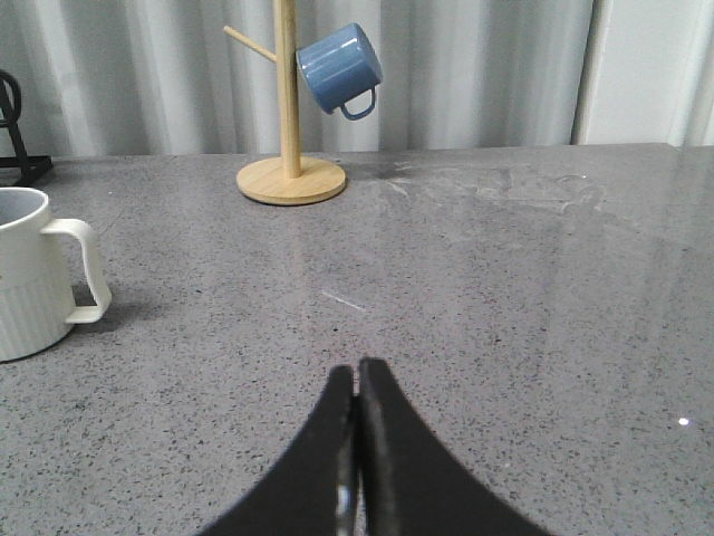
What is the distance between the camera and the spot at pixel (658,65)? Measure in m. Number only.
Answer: 0.711
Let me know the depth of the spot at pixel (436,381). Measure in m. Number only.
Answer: 0.346
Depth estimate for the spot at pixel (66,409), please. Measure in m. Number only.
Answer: 0.330
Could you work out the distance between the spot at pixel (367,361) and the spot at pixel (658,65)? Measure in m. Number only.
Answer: 0.761
